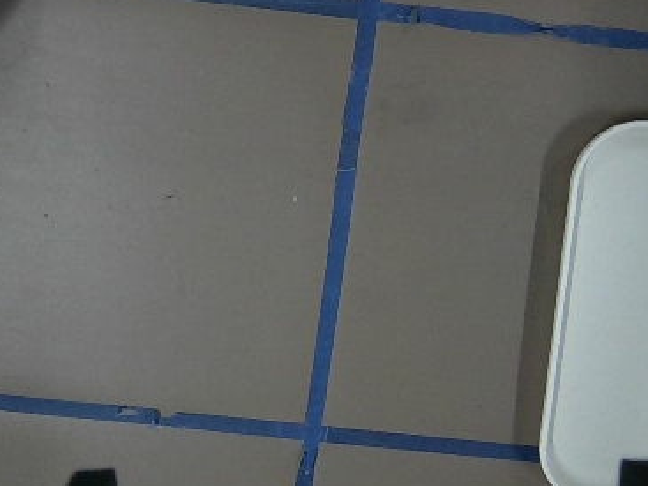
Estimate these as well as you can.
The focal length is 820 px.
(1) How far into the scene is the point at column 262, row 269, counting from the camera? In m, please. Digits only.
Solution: 0.452
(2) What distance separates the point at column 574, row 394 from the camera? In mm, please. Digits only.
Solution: 477
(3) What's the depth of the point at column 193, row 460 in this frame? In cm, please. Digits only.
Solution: 48.1
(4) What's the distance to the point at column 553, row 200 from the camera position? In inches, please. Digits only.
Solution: 17.6
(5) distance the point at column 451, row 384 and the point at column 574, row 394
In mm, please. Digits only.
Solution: 70
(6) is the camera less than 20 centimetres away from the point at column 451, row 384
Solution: no
